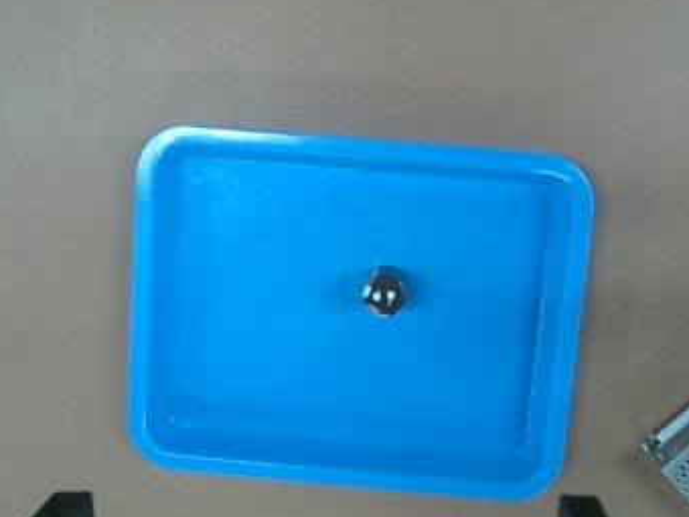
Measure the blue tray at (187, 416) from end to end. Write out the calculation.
Real size ≈ 33.6 cm
Opposite edges: (132, 295), (580, 331)
Apparent size = √((580 - 132)² + (331 - 295)²) = 449 px
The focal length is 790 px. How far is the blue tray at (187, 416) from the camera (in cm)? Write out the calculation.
Depth = focal length · real size / apparent size = 790 · 33.6 / 449 = 59.1 cm
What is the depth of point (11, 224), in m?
0.61
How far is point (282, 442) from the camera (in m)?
0.62
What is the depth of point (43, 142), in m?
0.60
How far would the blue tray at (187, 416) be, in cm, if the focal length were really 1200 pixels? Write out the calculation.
Depth = focal length · real size / apparent size = 1200 · 33.6 / 449 = 89.8 cm
